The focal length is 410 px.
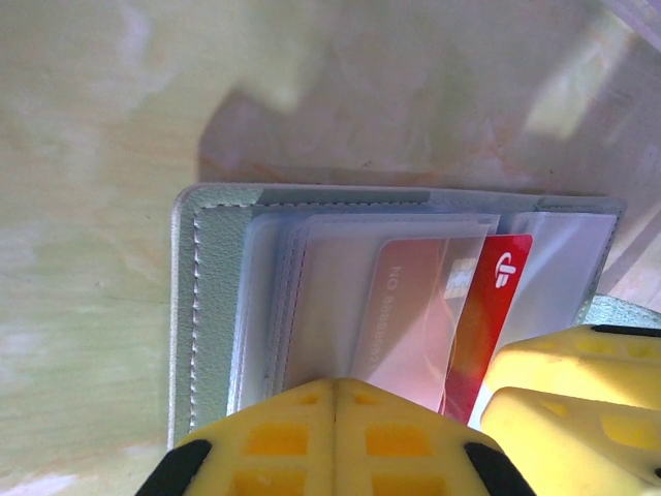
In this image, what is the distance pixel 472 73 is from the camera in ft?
0.305

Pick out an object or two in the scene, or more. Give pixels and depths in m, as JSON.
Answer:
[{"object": "holder", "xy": [206, 310], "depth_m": 0.072}]

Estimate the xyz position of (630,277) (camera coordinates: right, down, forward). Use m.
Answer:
(0.143, 0.014, 0.191)

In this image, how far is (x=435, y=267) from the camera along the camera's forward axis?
0.320ft

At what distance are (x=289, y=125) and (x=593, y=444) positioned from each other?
0.089 meters

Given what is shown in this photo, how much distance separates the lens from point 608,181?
0.476 ft

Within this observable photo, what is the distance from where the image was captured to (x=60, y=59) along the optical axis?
0.054 m

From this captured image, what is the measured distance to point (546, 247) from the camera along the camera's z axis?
0.129 metres

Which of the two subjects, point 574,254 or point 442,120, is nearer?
point 442,120

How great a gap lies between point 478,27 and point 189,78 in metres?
0.064

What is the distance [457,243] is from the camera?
3.91 inches

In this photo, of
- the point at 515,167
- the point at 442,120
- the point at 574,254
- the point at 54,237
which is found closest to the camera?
the point at 54,237

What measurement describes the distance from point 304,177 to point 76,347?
0.051m

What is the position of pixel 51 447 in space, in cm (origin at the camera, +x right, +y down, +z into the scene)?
(-5.2, 3.7, 7.4)

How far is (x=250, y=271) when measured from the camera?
72 millimetres

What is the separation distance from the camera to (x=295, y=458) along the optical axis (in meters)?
0.060

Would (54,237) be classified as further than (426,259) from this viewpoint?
No
